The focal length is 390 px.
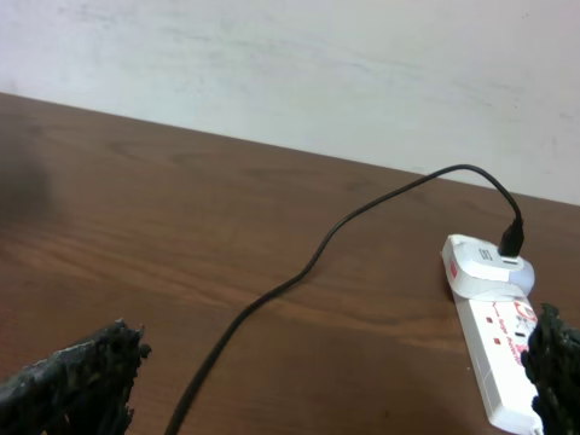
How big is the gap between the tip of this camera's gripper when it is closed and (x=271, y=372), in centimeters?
19.4

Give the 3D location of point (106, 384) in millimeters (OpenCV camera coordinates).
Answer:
(-40, 37, 89)

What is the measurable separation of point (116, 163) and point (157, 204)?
120 mm

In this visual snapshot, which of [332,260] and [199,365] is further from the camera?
[332,260]

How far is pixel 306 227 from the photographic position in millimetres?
429

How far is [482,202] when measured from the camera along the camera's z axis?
1.692 ft

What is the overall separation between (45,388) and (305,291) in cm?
27.9

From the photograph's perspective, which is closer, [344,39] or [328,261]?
[328,261]

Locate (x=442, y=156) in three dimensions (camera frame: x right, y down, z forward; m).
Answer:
(0.235, -0.094, 0.582)

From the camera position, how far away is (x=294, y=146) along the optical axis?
0.616 meters

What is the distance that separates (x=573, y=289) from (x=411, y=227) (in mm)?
175

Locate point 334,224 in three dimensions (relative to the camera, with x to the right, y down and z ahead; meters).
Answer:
(0.051, 0.007, 0.439)

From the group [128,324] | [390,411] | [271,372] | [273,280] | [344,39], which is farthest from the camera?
[344,39]

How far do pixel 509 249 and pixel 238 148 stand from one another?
1.313ft

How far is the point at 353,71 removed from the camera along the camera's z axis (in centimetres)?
54.3

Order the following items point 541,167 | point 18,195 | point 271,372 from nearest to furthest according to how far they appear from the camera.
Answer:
point 271,372
point 18,195
point 541,167

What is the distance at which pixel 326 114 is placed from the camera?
58.0 centimetres

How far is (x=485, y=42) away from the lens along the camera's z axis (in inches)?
19.43

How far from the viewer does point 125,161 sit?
1.721ft

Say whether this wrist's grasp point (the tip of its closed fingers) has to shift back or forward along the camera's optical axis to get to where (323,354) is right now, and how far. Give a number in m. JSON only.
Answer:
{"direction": "forward", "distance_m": 0.194}

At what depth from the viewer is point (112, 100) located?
2.060 feet

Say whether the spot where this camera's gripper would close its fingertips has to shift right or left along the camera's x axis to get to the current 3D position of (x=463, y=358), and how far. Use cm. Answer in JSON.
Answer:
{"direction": "right", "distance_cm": 12.6}

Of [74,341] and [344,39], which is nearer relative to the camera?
[74,341]

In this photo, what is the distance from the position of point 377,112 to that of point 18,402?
558 millimetres

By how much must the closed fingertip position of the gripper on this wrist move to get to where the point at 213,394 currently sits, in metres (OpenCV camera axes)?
(-0.057, 0.079, 0.162)

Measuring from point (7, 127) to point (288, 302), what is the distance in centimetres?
50.8

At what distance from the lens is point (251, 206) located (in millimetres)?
457
